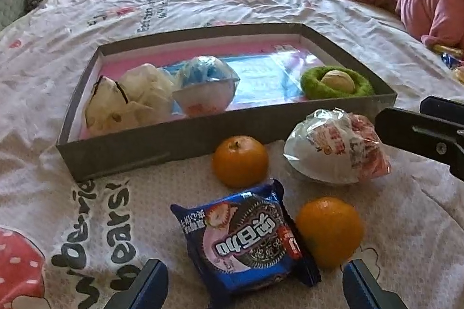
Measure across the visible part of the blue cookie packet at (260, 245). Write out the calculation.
True span ≈ 5.7 cm
Edge pixels: (193, 264), (297, 236)
Apparent span = sqrt((297 - 193)^2 + (264 - 236)^2) = 108 px
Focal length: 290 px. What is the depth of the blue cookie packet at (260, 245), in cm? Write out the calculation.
Distance = focal length * true span / apparent span = 290 * 5.7 / 108 = 15.3 cm
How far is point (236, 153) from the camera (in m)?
0.188
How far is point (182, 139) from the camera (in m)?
0.207
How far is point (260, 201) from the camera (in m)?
0.158
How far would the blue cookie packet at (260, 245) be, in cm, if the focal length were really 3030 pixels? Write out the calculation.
Distance = focal length * true span / apparent span = 3030 * 5.7 / 108 = 159.9 cm
